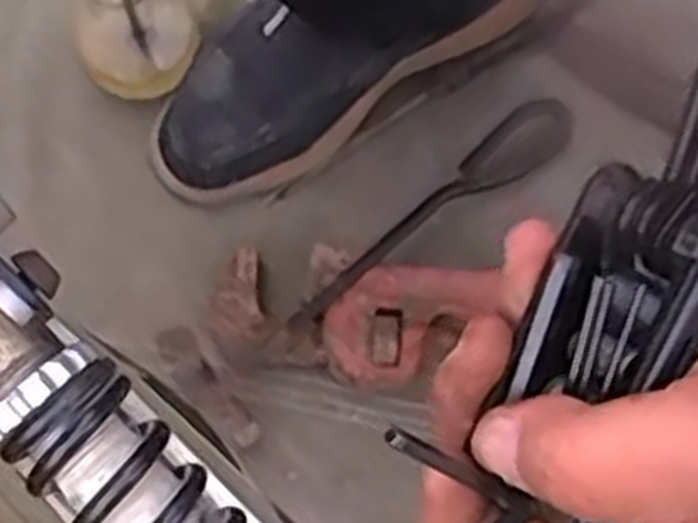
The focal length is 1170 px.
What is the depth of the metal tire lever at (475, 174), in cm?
71.9
